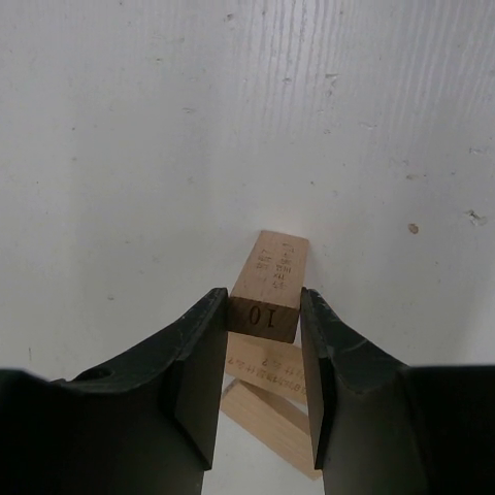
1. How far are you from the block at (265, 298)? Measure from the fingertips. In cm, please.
0.9 cm
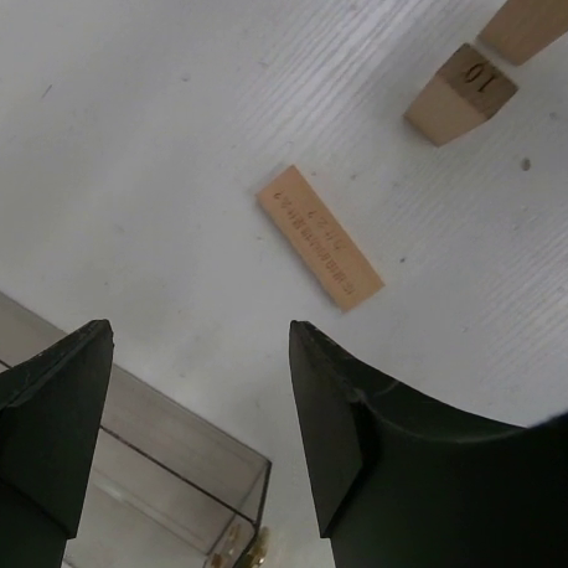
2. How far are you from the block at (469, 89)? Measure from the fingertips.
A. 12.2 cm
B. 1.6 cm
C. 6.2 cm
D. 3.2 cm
A
